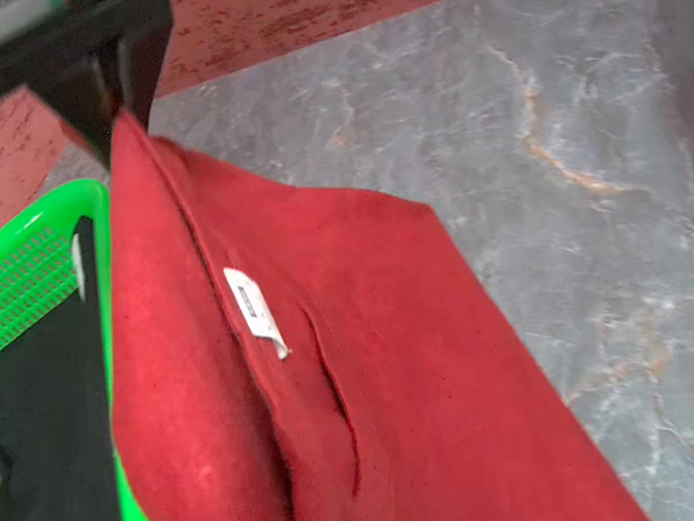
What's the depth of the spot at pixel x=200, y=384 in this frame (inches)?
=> 4.7 in
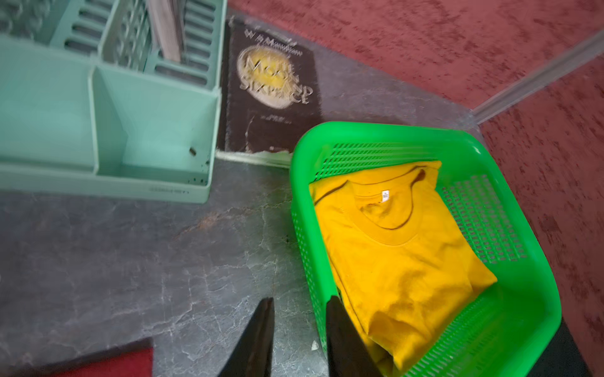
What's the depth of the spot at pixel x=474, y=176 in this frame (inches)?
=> 14.3 in
